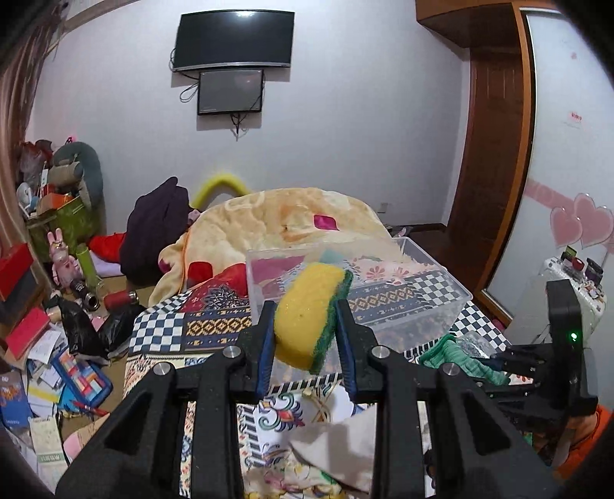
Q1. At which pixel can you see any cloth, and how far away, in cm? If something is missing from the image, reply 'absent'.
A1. column 457, row 355, 18.8 cm

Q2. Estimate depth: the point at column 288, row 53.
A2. ~108.3 cm

